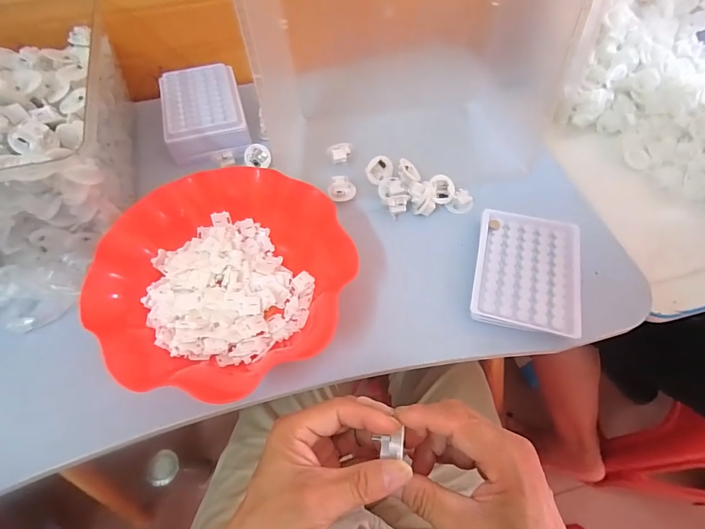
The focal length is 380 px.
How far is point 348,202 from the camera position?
17.21 inches

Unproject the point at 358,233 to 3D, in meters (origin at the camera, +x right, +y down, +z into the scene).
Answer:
(0.006, -0.034, 0.420)

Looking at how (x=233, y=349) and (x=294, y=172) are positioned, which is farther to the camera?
(x=294, y=172)

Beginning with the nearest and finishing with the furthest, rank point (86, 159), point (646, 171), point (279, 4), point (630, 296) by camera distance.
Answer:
point (86, 159), point (630, 296), point (279, 4), point (646, 171)

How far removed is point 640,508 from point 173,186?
4.460 ft

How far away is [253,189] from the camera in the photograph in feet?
1.295

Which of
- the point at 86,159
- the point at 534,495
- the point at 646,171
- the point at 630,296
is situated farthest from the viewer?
the point at 646,171

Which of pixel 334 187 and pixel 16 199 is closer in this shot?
pixel 16 199

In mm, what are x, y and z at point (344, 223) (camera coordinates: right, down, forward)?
(-10, -46, 424)

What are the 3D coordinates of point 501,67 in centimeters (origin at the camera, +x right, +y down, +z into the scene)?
(18.1, -24.0, 46.0)

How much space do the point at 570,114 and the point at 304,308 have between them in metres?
0.486

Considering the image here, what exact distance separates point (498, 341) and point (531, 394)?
694 mm

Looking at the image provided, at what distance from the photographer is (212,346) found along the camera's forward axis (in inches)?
13.50

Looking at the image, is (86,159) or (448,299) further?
(448,299)

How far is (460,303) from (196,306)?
25.7cm

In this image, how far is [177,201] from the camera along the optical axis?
388 millimetres

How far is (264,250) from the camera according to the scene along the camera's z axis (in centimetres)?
40.7

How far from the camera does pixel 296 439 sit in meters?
0.251

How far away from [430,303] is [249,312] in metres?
0.179

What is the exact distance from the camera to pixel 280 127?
465 millimetres

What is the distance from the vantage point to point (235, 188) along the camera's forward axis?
1.297ft

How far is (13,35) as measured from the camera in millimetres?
470

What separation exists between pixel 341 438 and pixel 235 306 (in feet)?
0.517
